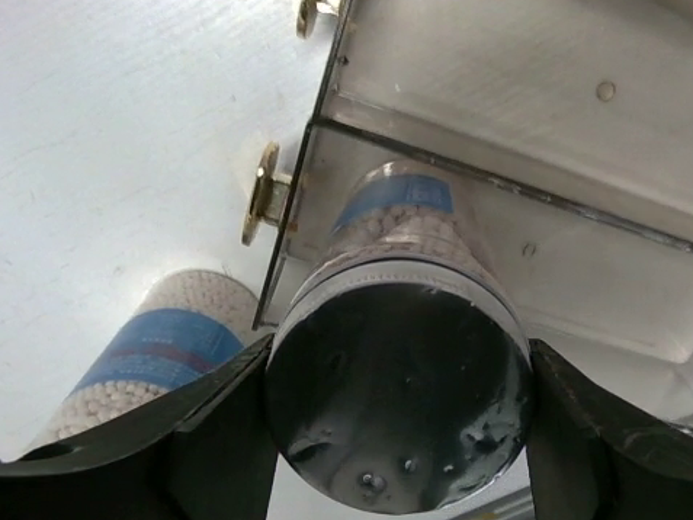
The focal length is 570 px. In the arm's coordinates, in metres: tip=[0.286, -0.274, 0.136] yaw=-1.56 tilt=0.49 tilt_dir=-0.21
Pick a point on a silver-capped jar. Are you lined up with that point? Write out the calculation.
Silver-capped jar: at (398, 366)
Spot straight below the gripper: (404, 349)
Offset right in the picture ≈ -0.003 m
Offset up in the picture ≈ 0.011 m, ignoring height (the point only appears below the landing spot because of the viewpoint)
Picture right, in the arm's axes = (cos(yaw), sin(yaw)) = (cos(-1.56), sin(-1.56)) = (0.011, -1.000)
Picture up, in the arm's axes = (-sin(yaw), cos(yaw)) = (1.000, 0.011)
Move = offset right × picture right + offset up × picture up = -0.003 × (0.011, -1.000) + 0.011 × (1.000, 0.011) = (0.011, 0.003) m
New position = tip + move = (0.286, -0.274) + (0.011, 0.003) = (0.297, -0.271) m
Length of the move = √(0.011² + 0.003²) = 0.011 m
Lined up (within 0.02 m)? 0.011 < 0.02, so yes
